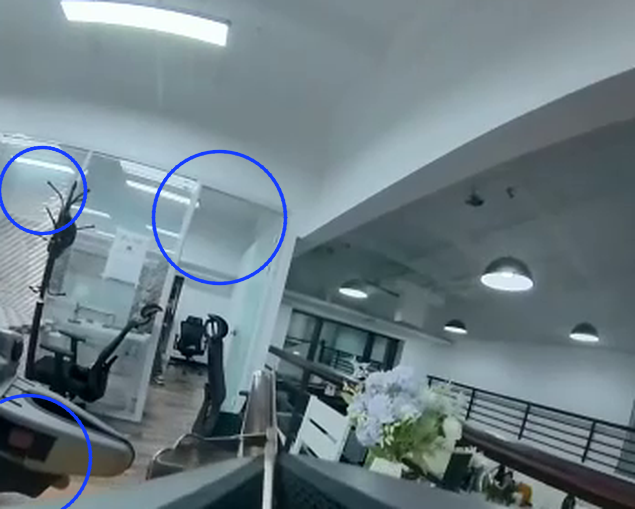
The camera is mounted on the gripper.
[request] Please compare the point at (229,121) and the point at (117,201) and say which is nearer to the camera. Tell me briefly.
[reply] The nearer one is the point at (117,201).
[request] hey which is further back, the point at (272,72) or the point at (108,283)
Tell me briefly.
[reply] My answer is the point at (272,72).
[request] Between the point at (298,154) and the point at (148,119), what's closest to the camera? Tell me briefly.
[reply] That's the point at (148,119).
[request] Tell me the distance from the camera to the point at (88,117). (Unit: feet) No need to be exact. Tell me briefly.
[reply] It's 7 ft away.
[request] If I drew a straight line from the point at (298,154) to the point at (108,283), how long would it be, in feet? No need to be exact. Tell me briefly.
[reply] Roughly 7 ft in a straight line.
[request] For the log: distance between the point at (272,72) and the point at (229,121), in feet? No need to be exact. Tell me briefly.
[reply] About 2 ft apart.
